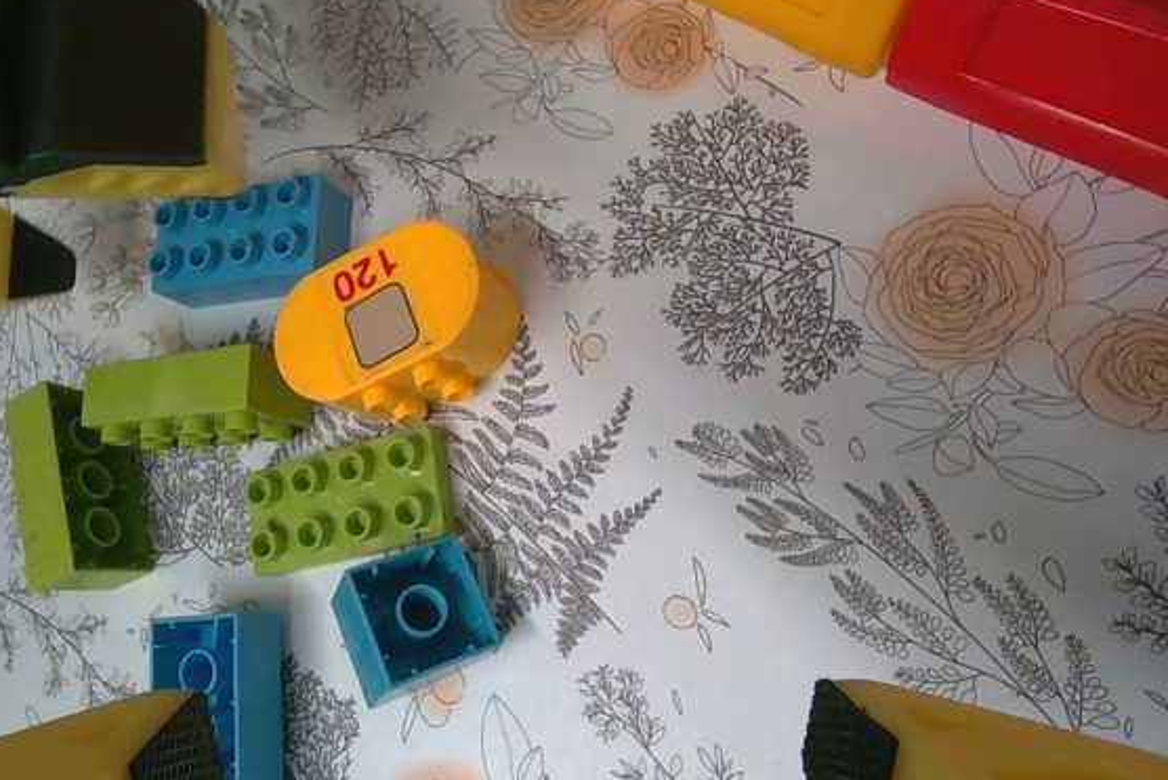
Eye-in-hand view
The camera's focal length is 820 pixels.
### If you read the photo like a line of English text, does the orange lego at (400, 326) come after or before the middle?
Before.

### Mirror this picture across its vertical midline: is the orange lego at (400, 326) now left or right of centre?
Right.

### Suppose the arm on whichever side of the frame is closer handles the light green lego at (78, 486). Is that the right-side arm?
No.

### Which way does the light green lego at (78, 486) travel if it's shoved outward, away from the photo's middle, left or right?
Left.

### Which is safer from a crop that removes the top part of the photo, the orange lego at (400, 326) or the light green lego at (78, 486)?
The light green lego.

